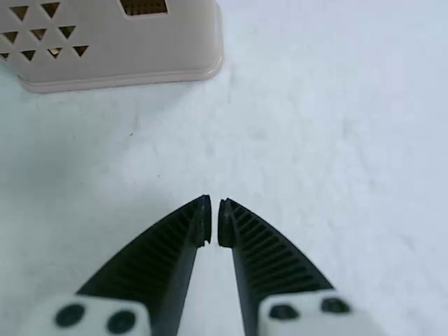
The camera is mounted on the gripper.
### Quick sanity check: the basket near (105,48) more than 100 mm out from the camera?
yes

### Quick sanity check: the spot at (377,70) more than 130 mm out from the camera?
yes

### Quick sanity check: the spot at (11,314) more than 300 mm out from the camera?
no

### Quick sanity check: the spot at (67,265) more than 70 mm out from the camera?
yes

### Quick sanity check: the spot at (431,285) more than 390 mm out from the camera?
no

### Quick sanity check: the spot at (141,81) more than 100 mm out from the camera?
yes

